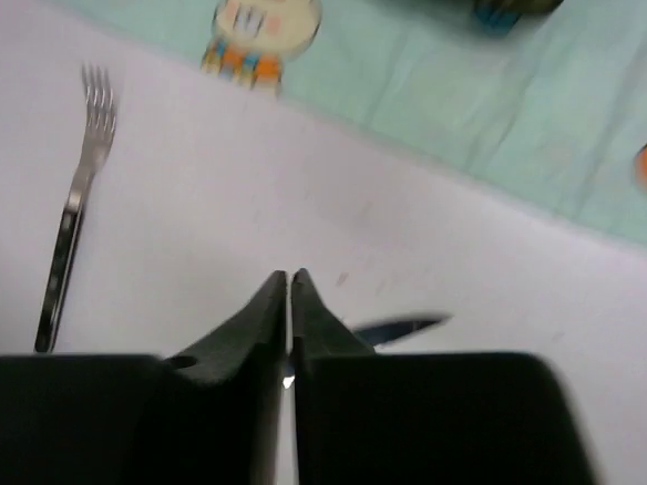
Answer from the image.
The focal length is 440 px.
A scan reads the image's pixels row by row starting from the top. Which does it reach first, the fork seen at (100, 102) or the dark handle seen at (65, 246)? The fork.
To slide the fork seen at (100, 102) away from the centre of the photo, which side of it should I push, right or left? Right.
